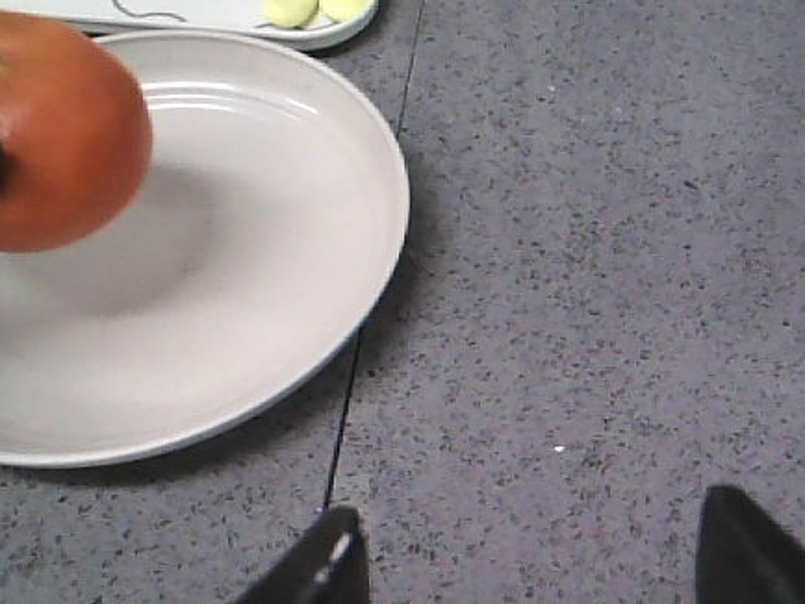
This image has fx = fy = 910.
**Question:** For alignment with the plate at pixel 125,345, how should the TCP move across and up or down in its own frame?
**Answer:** left: 13.8 cm, then down: 4.7 cm

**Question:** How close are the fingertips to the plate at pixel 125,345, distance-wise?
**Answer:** 24.1 cm

